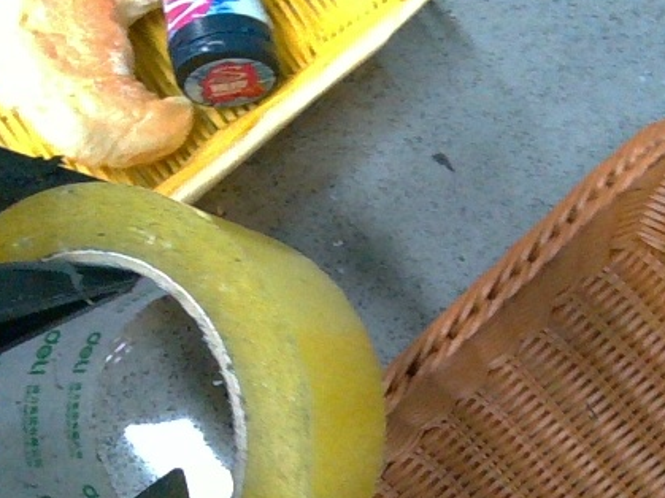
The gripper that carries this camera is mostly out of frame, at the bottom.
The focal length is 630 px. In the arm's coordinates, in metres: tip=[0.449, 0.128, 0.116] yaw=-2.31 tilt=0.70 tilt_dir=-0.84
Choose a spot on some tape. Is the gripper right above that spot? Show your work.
Tape: at (11, 468)
Going straight down, the gripper lands at: (364, 466)
Error right in the picture ~ -0.096 m
Error up in the picture ~ -0.001 m
Picture right, in the arm's axes = (cos(yaw), sin(yaw)) = (cos(-2.31), sin(-2.31)) = (-0.674, -0.739)
Picture up, in the arm's axes = (-sin(yaw), cos(yaw)) = (0.739, -0.674)
Move = error right * picture right + error up * picture up = -0.096 * (-0.674, -0.739) + (-0.001) * (0.739, -0.674) = (0.064, 0.072) m
New position = tip + move = (0.449, 0.128) + (0.064, 0.072) = (0.513, 0.200) m
Distance to move = sqrt(0.064**2 + 0.072**2) = 0.096 m
Lined up (within 0.02 m)? 0.096 >= 0.02, so no
